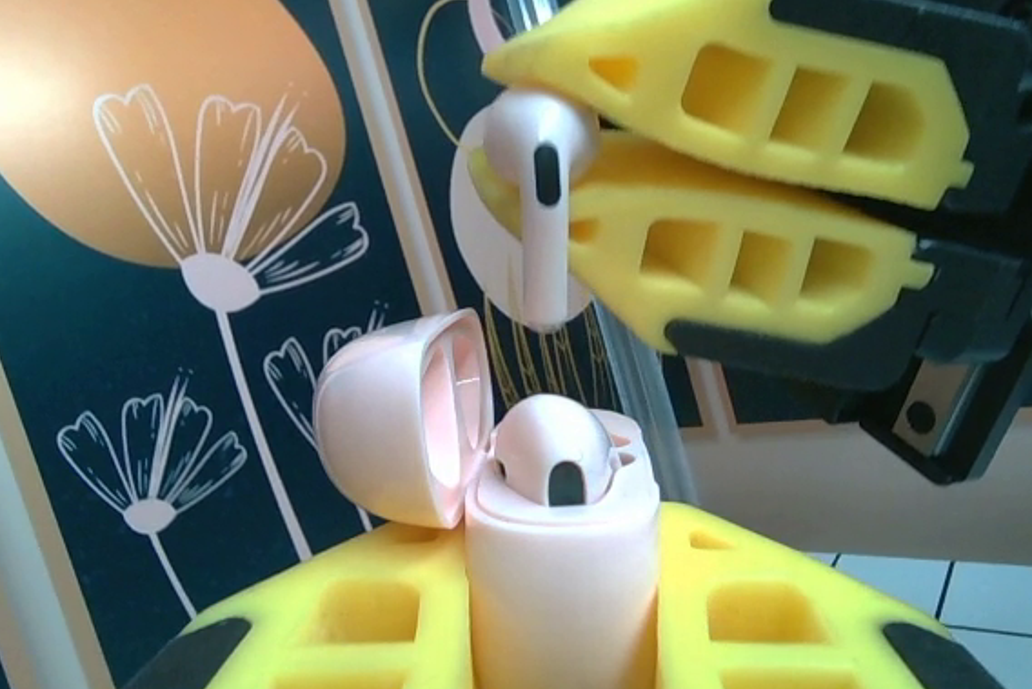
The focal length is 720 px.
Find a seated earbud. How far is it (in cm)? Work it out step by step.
Position in the image: (556, 459)
Endpoints: (500, 424), (609, 479)
Apparent span = √((609 − 500)² + (479 − 424)²) = 122 px
Actual span ≈ 1.3 cm
Depth = focal length × actual span / apparent span = 720 × 1.3 / 122 = 7.7 cm
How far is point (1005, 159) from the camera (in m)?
0.102
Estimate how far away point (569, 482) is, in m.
0.073
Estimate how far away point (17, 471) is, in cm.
40.3
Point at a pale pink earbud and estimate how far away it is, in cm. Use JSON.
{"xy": [542, 140], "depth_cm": 8.9}
